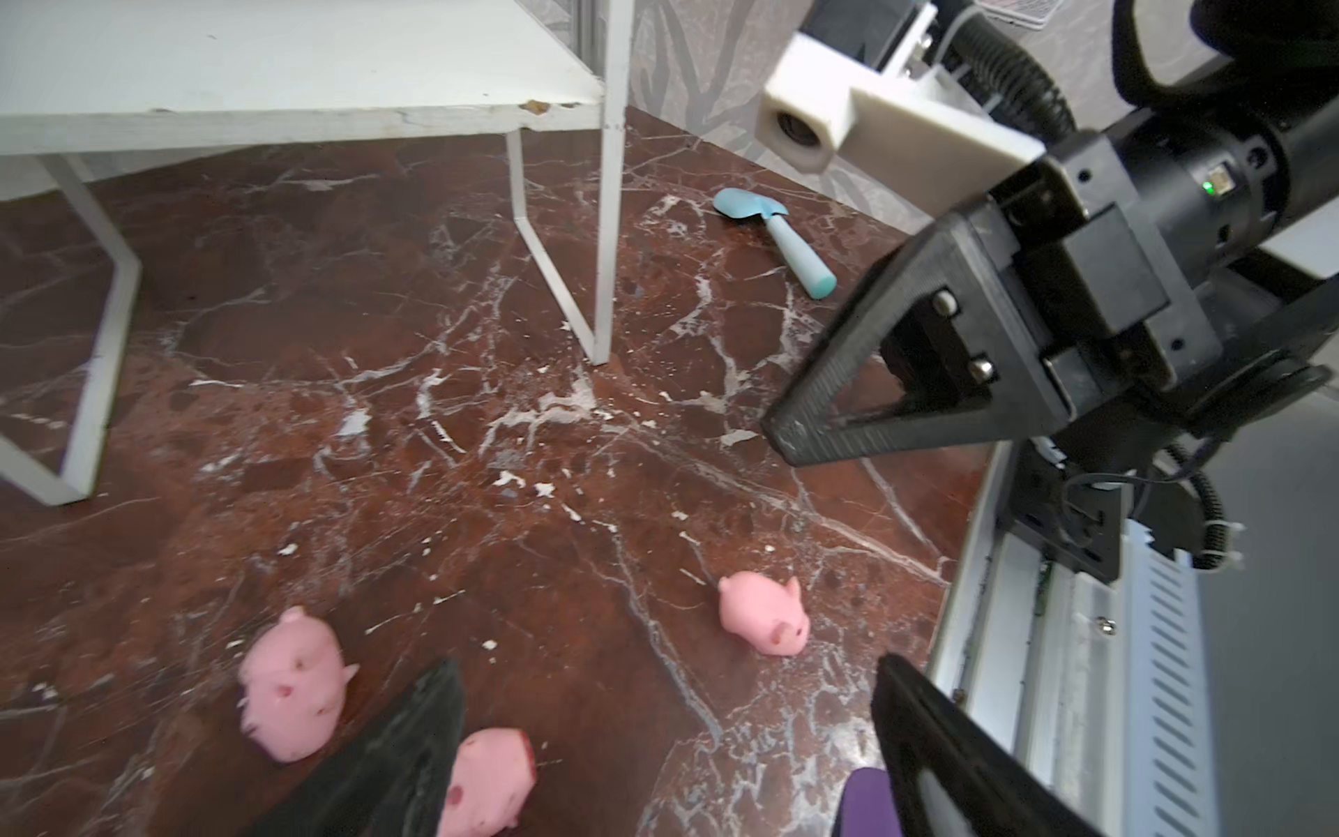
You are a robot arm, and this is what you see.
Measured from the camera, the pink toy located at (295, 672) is 18 cm away.
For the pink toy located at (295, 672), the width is 4 cm.
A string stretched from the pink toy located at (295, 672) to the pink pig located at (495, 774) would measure 8 cm.
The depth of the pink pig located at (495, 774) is 17 cm.
